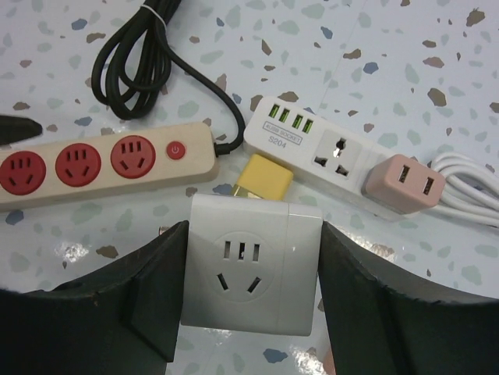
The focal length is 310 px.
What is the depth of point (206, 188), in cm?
27.7
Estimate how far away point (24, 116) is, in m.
0.285
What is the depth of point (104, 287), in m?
0.070
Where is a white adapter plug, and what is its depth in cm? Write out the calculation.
Pixel: (250, 281)
Edge pixels: (245, 330), (258, 199)
Size in pixels = √((258 - 245)² + (330 - 199)²) = 132 px
Actual size ≈ 5.7 cm
Distance = focal length × actual size / size in pixels = 310 × 5.7 / 132 = 13.4 cm
